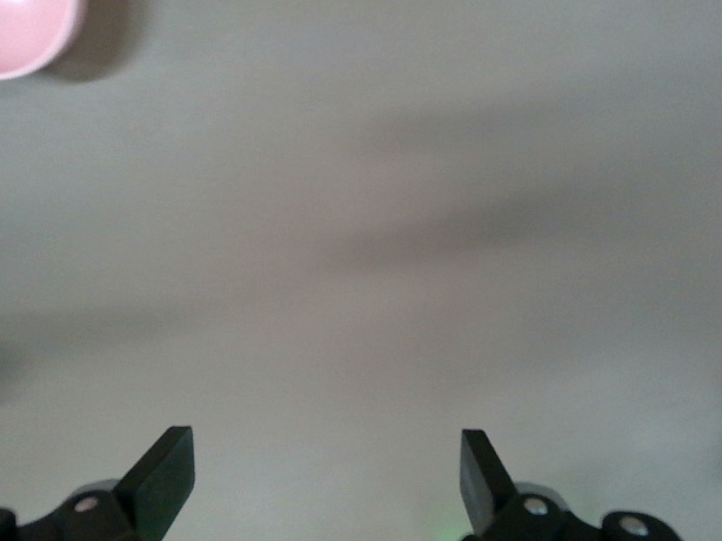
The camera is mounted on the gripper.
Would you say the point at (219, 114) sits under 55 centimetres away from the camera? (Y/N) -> Y
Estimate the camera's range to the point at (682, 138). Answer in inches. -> about 15.9 inches
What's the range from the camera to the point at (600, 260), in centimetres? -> about 44.8 centimetres
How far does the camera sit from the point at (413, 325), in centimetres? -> about 45.9 centimetres
